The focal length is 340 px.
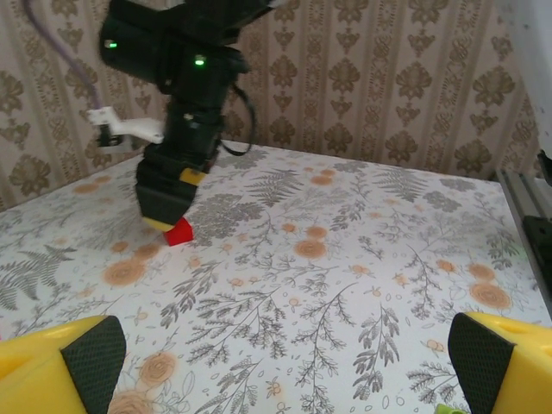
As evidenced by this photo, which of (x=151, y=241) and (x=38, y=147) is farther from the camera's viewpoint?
(x=38, y=147)

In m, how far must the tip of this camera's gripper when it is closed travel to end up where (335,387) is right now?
0.20

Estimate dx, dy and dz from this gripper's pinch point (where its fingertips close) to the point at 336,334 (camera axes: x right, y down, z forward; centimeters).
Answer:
(5.1, 8.2, 21.3)

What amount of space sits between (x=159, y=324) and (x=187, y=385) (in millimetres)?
72

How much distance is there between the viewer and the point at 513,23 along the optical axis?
0.30 metres

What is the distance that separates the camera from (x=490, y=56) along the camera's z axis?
0.60 metres

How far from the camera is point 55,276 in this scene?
1.214 ft

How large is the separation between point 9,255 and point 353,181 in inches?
20.38

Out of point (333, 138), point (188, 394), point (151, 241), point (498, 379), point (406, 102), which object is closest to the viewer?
point (498, 379)

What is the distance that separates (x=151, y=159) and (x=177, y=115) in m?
0.05

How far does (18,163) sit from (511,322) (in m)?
0.67

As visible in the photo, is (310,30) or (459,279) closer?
(459,279)

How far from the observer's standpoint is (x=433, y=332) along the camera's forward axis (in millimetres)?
310

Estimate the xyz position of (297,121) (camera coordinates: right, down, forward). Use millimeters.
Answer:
(45, -206, 800)

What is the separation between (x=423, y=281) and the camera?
37.4 cm

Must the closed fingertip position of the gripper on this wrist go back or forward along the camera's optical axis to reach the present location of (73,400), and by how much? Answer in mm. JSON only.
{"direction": "back", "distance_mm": 20}

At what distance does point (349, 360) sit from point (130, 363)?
0.18 metres

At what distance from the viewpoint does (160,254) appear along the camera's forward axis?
0.41 meters

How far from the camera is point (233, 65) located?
0.32 meters

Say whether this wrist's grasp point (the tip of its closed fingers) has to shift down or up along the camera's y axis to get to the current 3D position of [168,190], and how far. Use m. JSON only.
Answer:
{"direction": "up", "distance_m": 0.052}

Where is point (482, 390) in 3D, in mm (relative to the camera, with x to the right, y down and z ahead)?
(49, 44, 79)

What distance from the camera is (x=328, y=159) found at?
0.72m

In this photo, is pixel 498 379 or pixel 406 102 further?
pixel 406 102

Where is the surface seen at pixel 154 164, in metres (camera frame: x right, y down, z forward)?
(-0.127, -0.044, 0.344)

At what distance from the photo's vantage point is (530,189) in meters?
0.59

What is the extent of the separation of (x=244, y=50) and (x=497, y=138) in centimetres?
57.0

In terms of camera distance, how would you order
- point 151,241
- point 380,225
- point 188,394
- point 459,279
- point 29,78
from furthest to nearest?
point 29,78, point 380,225, point 151,241, point 459,279, point 188,394
